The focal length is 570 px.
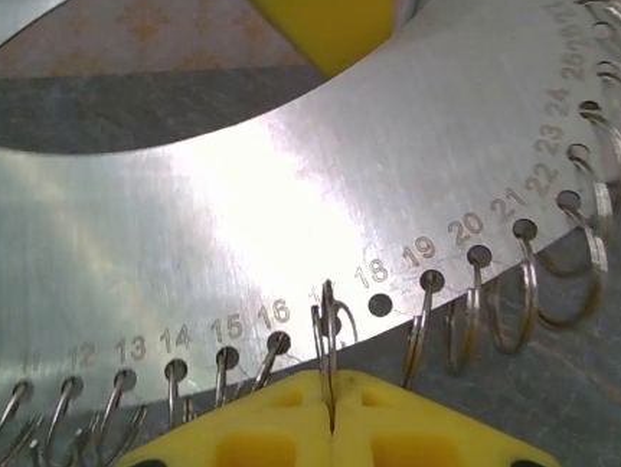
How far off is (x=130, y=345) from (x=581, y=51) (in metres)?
0.103

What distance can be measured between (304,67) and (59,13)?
0.285 m

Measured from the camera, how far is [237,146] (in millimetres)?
112

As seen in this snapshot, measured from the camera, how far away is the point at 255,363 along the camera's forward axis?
0.099 m

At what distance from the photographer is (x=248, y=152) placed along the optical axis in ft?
0.363

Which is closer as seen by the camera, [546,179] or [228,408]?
[228,408]

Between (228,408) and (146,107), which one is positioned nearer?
(228,408)

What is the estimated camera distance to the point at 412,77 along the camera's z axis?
0.111 meters

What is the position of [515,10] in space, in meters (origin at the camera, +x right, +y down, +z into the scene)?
(0.043, -0.047, 0.113)

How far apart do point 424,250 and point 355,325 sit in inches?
0.71

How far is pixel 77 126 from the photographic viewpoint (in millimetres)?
509

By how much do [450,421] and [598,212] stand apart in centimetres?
4.8

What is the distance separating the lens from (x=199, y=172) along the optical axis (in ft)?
0.363

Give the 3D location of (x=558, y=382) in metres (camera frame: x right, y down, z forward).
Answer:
(0.165, 0.099, 0.375)

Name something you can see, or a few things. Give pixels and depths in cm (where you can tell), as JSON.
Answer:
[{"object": "split ring", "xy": [330, 320]}, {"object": "silvery crescent plate", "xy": [232, 206], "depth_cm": 10.7}]

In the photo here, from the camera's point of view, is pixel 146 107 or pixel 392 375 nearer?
pixel 392 375

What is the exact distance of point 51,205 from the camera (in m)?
0.115

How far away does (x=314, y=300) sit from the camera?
10.0cm
